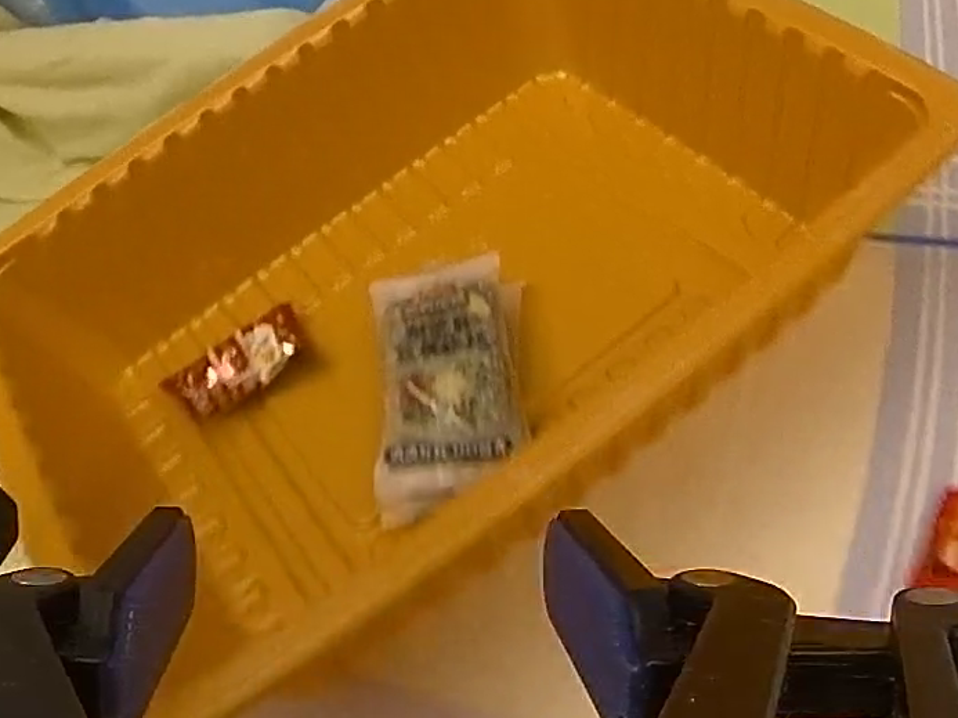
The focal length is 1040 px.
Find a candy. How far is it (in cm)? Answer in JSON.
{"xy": [252, 360], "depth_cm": 34.5}
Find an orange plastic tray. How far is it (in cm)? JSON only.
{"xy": [675, 147], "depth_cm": 35.8}
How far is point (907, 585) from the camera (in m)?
0.231
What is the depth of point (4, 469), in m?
0.278
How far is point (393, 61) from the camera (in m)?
0.383
